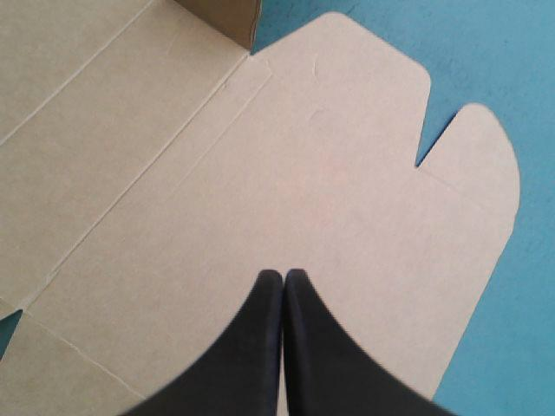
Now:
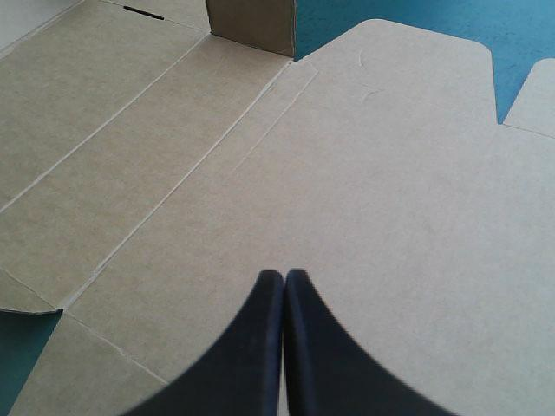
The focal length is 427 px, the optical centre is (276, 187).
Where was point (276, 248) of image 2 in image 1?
[213, 267]
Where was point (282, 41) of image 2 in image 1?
[242, 30]
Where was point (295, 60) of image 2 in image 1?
[251, 53]
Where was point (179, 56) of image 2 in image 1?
[129, 19]
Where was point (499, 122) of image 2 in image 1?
[416, 165]
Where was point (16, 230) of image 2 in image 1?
out of view
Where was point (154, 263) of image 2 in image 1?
[104, 271]
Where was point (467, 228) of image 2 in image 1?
[366, 264]
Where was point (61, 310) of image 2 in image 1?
[20, 310]
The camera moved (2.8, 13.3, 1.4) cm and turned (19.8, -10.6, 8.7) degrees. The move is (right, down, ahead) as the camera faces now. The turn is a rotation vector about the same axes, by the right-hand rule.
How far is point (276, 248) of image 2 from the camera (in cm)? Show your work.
Match in image 1: (213, 267)
Lens distortion: small
Without the rotation = (213, 267) rotated by (-19.8, 10.6, -8.7) degrees = (317, 440)
Parallax in y = 440 - 248 = 192 px
Pixels from centre = 440 - 187 = 253 px
Depth = (focal length * move down - pixels from centre * move ahead) / parallax = (427 * 13.3 - 253 * 1.4) / 192 = (5679.1 - 354.2) / 192 = 5324.9 / 192 = 27.7 cm
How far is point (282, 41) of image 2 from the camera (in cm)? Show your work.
Match in image 1: (242, 30)
Lens distortion: small
Without the rotation = (242, 30) rotated by (-19.8, 10.6, -8.7) degrees = (310, 185)
Parallax in y = 185 - 41 = 144 px
Pixels from centre = 185 - 187 = -2 px
Depth = (focal length * move down - pixels from centre * move ahead) / parallax = (427 * 13.3 - (-2) * 1.4) / 144 = (5679.1 - (-2.8)) / 144 = 5681.9 / 144 = 39.5 cm
